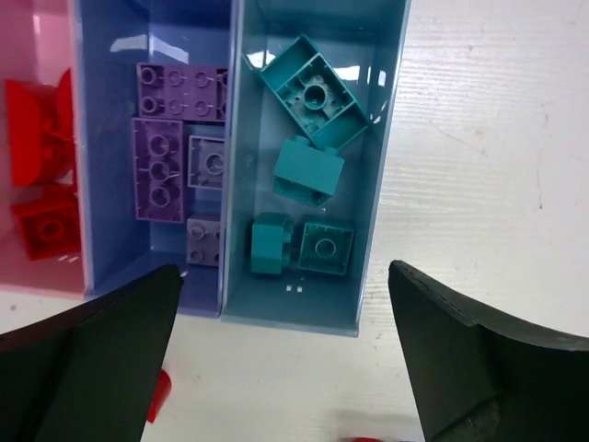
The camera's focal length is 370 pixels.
The distance from the fingertips to the teal brick at (307, 172) is 54 mm.
Counting only the direction the gripper points, the purple brick at (158, 138) is ahead of the jaw tips by 102 mm.
Compared with the fingertips, the purple brick at (158, 138) sits off to the side by 78 mm to the left.
